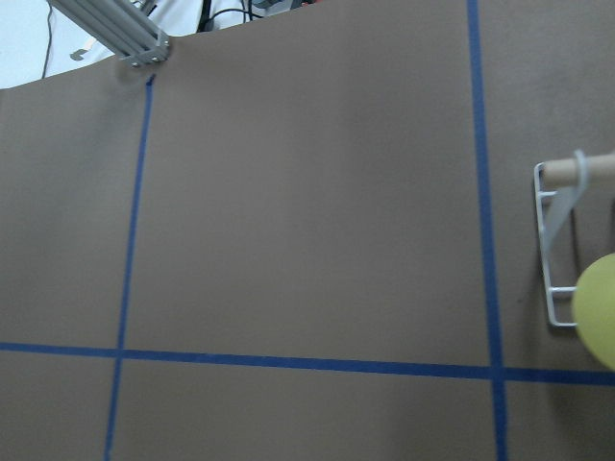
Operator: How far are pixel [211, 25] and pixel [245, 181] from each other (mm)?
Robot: Just about 329 mm.
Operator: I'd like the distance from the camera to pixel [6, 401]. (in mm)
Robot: About 549 mm from the camera.
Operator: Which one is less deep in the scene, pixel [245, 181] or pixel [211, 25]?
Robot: Pixel [245, 181] is closer.
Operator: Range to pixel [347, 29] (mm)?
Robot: I'd estimate 485 mm.
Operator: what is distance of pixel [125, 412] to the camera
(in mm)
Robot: It's about 477 mm away.
